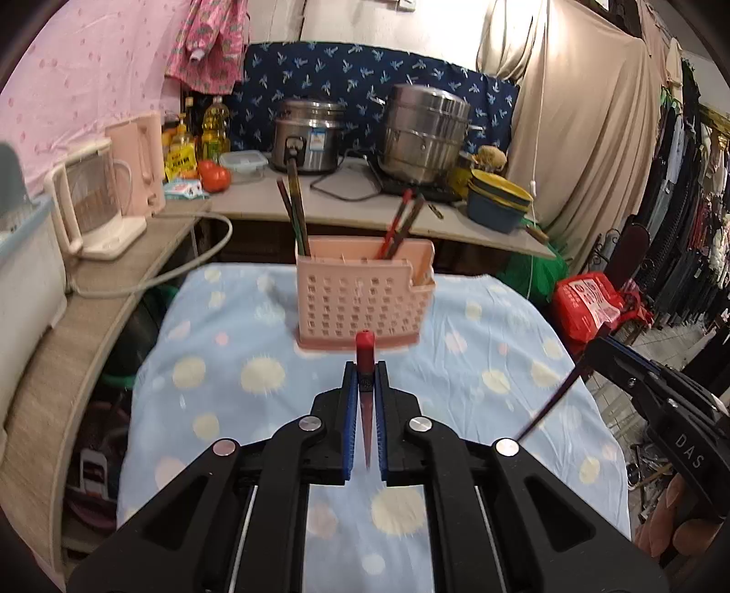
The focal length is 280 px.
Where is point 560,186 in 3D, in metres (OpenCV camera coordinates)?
(0.916, -0.515, 1.017)

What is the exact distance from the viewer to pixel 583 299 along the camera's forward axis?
0.88m

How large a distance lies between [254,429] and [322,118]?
880mm

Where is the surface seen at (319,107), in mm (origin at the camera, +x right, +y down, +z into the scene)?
(-147, -603, 746)

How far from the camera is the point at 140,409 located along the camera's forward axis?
0.26 m

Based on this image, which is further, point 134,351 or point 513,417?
point 134,351

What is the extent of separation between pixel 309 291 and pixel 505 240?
68.9 centimetres

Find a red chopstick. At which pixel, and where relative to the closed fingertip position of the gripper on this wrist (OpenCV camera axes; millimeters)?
(366, 346), offset (0, -15, -21)

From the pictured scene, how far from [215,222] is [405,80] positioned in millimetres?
912

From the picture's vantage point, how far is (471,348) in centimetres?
44.2

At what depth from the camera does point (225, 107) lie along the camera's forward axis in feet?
2.38

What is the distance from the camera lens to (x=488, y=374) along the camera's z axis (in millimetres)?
398

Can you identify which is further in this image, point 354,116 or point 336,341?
point 354,116

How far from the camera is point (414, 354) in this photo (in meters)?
0.41

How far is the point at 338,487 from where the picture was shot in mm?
252

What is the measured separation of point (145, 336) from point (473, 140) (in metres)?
1.34

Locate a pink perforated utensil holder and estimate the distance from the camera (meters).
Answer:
[360,297], 0.350 meters

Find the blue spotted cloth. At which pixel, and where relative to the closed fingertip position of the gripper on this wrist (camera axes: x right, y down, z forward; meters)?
(237, 328), offset (-0.195, 0.015, 0.263)

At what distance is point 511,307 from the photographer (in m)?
0.50

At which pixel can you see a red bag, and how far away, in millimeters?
(588, 305), 862 millimeters
